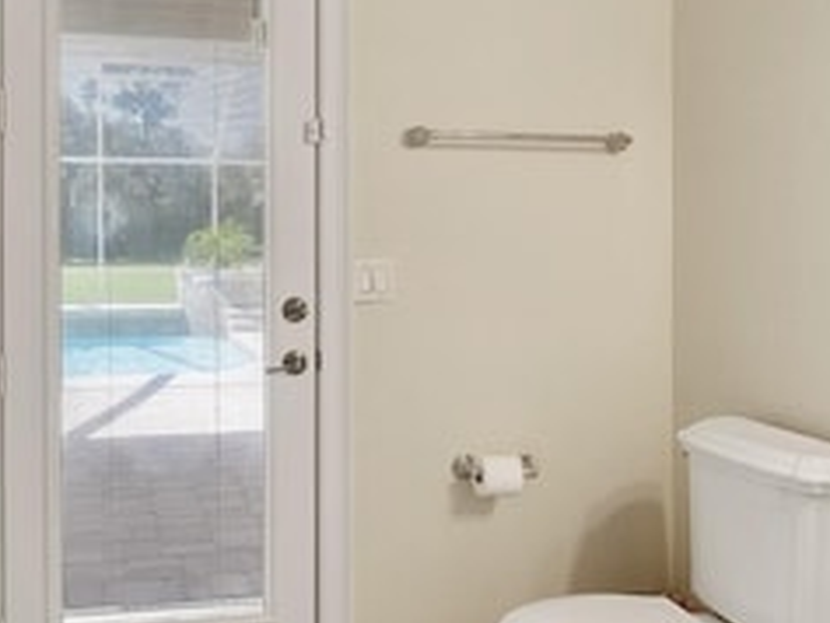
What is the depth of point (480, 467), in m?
2.338
